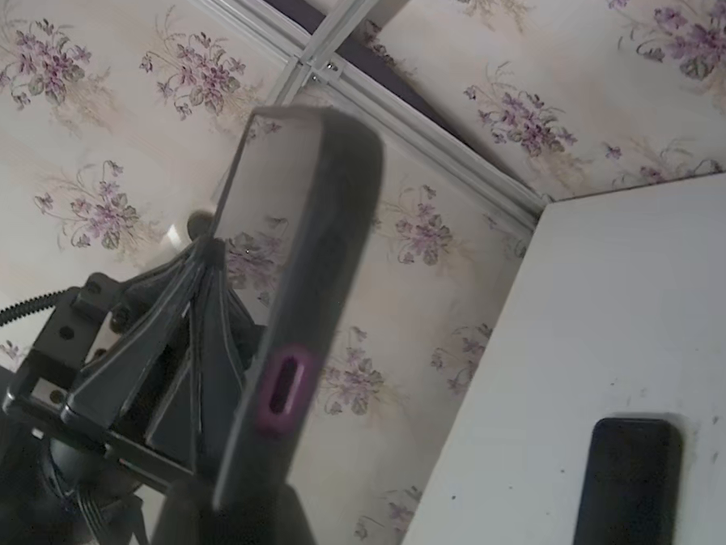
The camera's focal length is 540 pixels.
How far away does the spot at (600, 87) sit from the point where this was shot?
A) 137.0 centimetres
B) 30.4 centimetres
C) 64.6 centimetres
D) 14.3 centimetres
C

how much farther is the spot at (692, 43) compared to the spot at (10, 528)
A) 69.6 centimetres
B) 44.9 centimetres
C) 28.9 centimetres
C

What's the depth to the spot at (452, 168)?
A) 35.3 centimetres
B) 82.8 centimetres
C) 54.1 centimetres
B

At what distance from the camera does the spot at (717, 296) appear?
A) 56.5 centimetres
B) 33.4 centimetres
A

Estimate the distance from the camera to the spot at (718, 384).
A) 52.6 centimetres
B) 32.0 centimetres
A

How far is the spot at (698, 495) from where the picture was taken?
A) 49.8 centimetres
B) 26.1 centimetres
A

